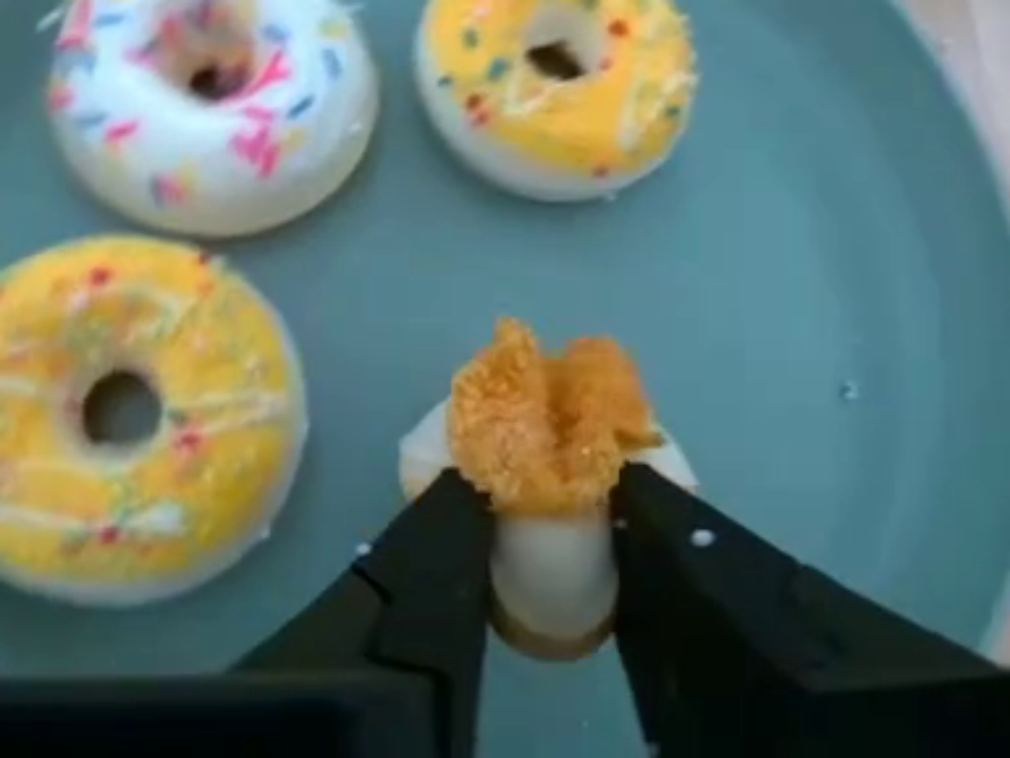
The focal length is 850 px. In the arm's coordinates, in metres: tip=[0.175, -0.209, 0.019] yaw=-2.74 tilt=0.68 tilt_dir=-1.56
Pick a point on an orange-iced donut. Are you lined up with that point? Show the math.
Orange-iced donut: at (549, 423)
Spot straight below the gripper: (536, 485)
Gap right in the picture: about 0.000 m
Gap up in the picture: about 0.007 m
Picture right, in the arm's axes = (cos(yaw), sin(yaw)) = (cos(-2.74), sin(-2.74)) = (-0.920, -0.391)
Picture up, in the arm's axes = (-sin(yaw), cos(yaw)) = (0.391, -0.920)
Move = gap right * picture right + gap up * picture up = 0.000 * (-0.920, -0.391) + 0.007 * (0.391, -0.920) = (0.003, -0.006) m
Target = tip + move = (0.175, -0.209) + (0.003, -0.006) = (0.178, -0.215) m
Length of the move = sqrt(0.003^2 + (-0.006)^2) = 0.007 m
Lined up (within 0.02 m)? 0.007 < 0.02, so yes
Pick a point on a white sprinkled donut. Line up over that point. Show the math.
White sprinkled donut: at (213, 72)
Spot straight below the gripper: (536, 485)
Gap right in the picture: about -0.044 m
Gap up in the picture: about 0.065 m
Picture right, in the arm's axes = (cos(yaw), sin(yaw)) = (cos(-2.74), sin(-2.74)) = (-0.920, -0.391)
Picture up, in the arm's axes = (-sin(yaw), cos(yaw)) = (0.391, -0.920)
Move = gap right * picture right + gap up * picture up = -0.044 * (-0.920, -0.391) + 0.065 * (0.391, -0.920) = (0.066, -0.043) m
Target = tip + move = (0.175, -0.209) + (0.066, -0.043) = (0.241, -0.252) m
Length of the move = sqrt(0.066^2 + (-0.043)^2) = 0.079 m
Lined up to begin with (within 0.02 m)? 0.079 >= 0.02, so no
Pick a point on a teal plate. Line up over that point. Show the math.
Teal plate: at (872, 355)
Spot straight below the gripper: (536, 485)
Gap right in the picture: about 0.070 m
Gap up in the picture: about 0.026 m
Picture right, in the arm's axes = (cos(yaw), sin(yaw)) = (cos(-2.74), sin(-2.74)) = (-0.920, -0.391)
Picture up, in the arm's axes = (-sin(yaw), cos(yaw)) = (0.391, -0.920)
Move = gap right * picture right + gap up * picture up = 0.070 * (-0.920, -0.391) + 0.026 * (0.391, -0.920) = (-0.054, -0.051) m
Target = tip + move = (0.175, -0.209) + (-0.054, -0.051) = (0.121, -0.260) m
Length of the move = sqrt((-0.054)^2 + (-0.051)^2) = 0.074 m
Lined up to begin with (within 0.02 m)? 0.074 >= 0.02, so no
